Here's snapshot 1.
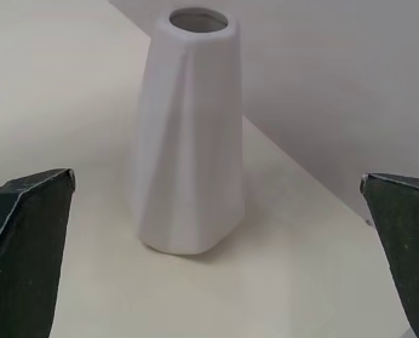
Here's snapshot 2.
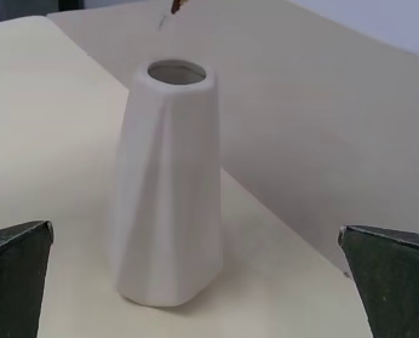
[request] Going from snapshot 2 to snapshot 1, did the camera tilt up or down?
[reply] down
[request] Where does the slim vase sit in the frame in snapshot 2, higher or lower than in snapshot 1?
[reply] lower
